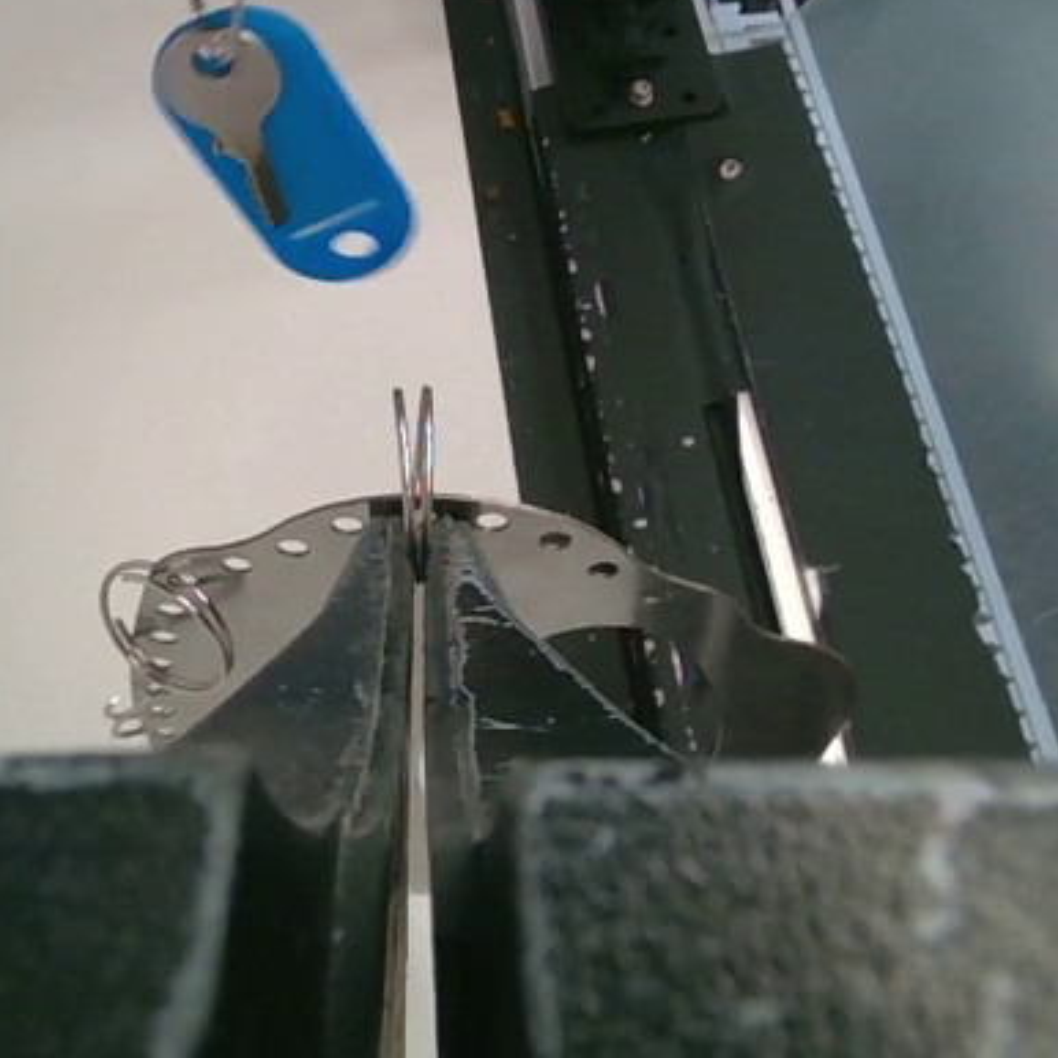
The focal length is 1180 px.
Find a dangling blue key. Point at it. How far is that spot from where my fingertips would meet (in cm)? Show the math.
Where the fingertips would meet: at (421, 545), depth ≈ 14.9 cm
Dangling blue key: at (286, 154), depth ≈ 15.1 cm
Ahead = object depth - fingertip depth = 15.1 - 14.9 = 0.2 cm
Right of the fingertips ≈ -1.7 cm
Down from the fingertips ≈ -5.0 cm
Total distance = √(ahead² + right² + down²) = √(0.2² + (-1.7)² + (-5.0)²) = 5.3 cm
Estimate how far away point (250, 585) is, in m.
0.16
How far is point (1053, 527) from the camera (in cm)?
42.0
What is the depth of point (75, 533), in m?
0.45
